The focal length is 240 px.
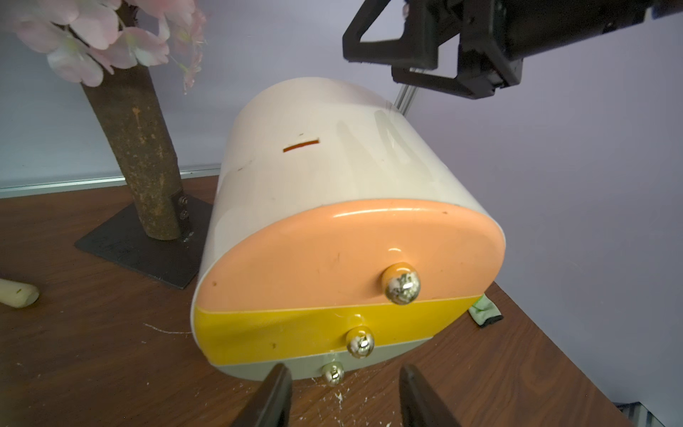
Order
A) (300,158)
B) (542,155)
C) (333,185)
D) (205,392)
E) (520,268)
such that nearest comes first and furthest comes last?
(333,185)
(300,158)
(205,392)
(542,155)
(520,268)

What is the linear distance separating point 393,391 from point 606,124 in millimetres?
498

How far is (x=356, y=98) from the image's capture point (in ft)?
0.607

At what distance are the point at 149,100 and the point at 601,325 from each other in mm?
723

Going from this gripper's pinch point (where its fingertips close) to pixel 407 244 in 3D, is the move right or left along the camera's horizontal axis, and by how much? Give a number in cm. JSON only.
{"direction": "right", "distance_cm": 3.1}

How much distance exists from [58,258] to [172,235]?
11.7 cm

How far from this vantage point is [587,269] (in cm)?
42.5

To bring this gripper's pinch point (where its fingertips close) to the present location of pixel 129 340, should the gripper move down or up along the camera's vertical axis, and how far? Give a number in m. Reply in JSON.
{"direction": "down", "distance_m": 0.059}

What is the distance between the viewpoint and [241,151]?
163mm

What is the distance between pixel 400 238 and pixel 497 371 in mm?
394

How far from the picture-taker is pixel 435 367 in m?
0.343

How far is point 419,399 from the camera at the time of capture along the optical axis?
72mm

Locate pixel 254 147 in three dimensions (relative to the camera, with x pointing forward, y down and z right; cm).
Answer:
(15.5, -5.0, -5.7)

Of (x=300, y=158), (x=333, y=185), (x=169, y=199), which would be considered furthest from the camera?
(x=169, y=199)

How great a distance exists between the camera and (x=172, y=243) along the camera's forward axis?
334 mm

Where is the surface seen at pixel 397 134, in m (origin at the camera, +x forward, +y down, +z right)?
(0.157, -0.059, 0.037)

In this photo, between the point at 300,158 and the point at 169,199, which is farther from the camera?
the point at 169,199

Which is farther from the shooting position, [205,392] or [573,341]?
[573,341]

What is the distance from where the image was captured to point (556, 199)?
44.2cm

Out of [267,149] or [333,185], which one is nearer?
[333,185]

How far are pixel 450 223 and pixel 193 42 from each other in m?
0.252

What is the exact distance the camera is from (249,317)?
0.435 feet

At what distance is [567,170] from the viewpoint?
0.422 metres

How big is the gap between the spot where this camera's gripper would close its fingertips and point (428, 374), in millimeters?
299

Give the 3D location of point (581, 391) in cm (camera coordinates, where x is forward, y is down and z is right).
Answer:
(40.0, 25.1, 40.2)

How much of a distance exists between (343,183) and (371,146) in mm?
40

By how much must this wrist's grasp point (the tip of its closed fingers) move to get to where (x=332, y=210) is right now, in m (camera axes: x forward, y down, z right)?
(0.003, -0.058, -0.004)
